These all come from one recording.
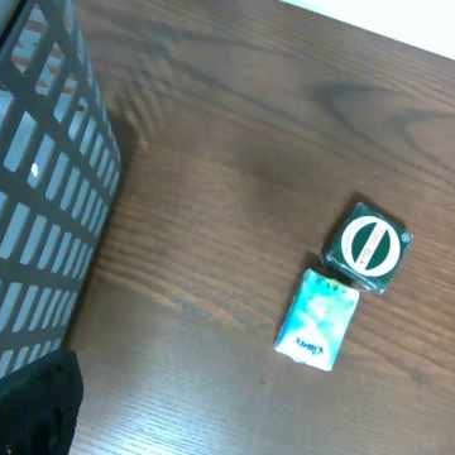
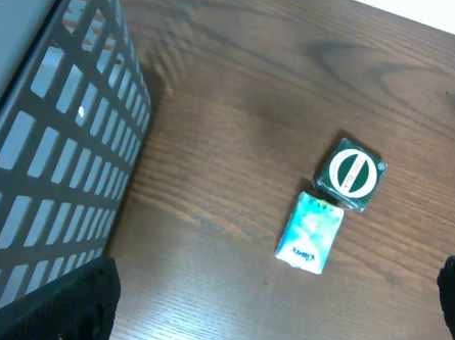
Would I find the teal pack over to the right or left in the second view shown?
right
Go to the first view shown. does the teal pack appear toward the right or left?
right
